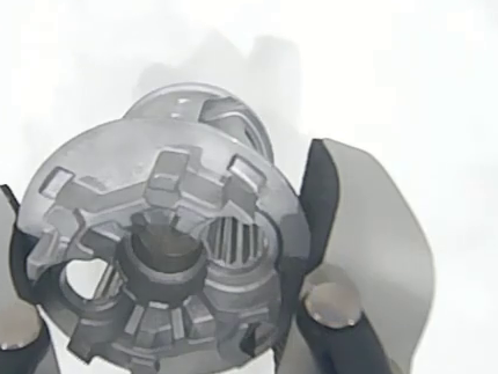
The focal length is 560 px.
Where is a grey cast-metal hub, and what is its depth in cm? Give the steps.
Pixel: (177, 197)
Edges: (106, 123), (229, 368)
Size in pixels = √((229 - 106)² + (368 - 123)²) = 274 px
Actual size ≈ 5.2 cm
Depth = focal length × actual size / size in pixels = 560 × 5.2 / 274 = 10.6 cm
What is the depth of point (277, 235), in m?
0.104
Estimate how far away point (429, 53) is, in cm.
17.0
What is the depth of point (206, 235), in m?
0.106
